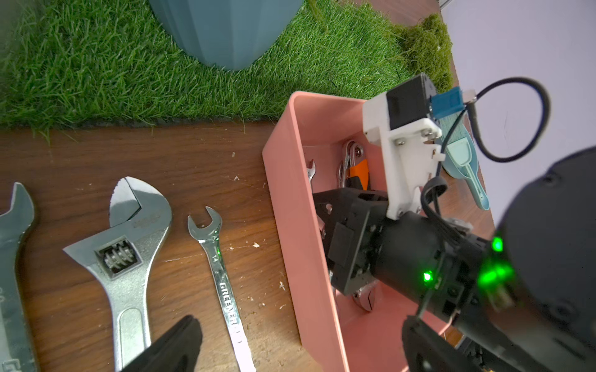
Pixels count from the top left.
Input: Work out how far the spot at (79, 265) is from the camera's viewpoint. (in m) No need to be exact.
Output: ~0.15m
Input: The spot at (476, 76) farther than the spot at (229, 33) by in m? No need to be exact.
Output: ~0.41m
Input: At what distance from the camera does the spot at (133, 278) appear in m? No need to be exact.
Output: ~0.16m
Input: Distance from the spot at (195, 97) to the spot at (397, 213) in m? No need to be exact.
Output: ~0.20m
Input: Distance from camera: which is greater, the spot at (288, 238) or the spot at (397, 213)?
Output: The spot at (288, 238)
